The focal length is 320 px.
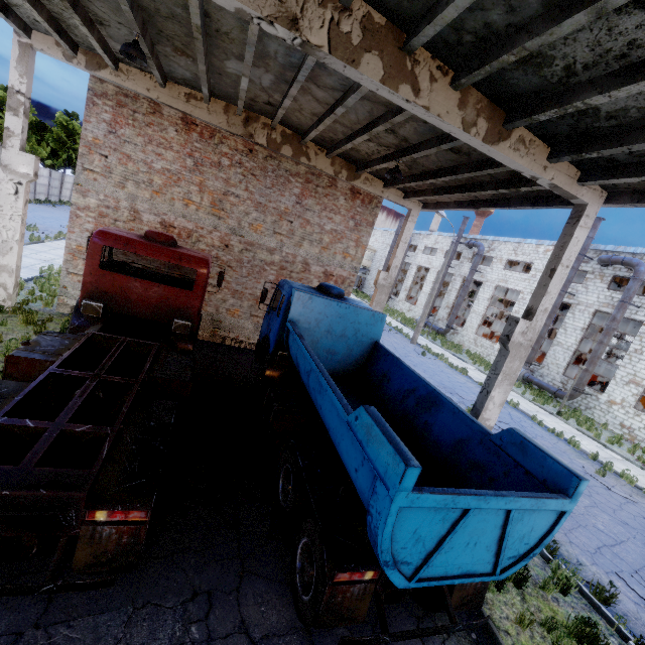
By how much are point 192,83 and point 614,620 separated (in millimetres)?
16189

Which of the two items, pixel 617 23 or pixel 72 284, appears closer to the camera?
pixel 617 23

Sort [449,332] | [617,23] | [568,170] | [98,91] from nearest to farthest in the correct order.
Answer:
[617,23] < [568,170] < [98,91] < [449,332]

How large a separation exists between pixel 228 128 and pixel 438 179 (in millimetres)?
6946

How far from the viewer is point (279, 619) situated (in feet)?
14.7

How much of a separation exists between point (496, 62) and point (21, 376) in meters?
9.30

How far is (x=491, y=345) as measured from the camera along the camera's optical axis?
97.8ft

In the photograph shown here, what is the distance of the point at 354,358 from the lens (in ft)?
29.9

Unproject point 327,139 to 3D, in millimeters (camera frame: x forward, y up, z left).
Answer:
(10789, 6119, -152)

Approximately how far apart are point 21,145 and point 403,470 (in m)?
13.1

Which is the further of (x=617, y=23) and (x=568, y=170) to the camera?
(x=568, y=170)

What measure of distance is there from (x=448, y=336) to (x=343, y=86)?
103 feet

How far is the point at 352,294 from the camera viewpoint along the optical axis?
157ft

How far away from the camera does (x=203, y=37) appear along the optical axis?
21.2 ft

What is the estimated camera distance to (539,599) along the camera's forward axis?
620cm

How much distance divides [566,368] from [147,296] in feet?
89.8

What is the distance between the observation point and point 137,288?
841 centimetres

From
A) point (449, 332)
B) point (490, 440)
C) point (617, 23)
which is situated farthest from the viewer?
point (449, 332)

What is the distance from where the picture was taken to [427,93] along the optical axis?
17.2 feet

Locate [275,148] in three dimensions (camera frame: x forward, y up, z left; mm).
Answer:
(11141, 6005, 1619)

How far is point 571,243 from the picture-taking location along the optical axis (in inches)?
279

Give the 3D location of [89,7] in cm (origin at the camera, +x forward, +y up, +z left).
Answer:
(687, 671, 497)
